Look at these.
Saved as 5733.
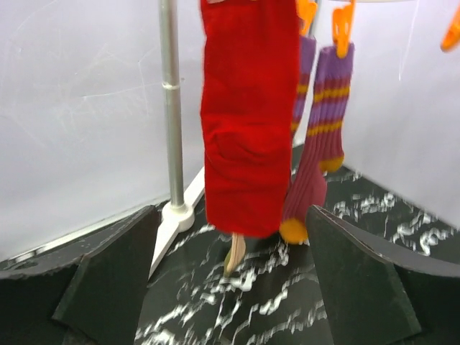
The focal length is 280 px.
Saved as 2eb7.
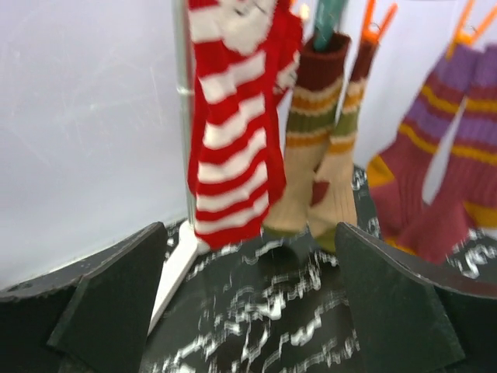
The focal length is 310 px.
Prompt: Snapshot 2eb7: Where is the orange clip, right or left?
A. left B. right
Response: B.

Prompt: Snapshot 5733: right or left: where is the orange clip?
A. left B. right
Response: B.

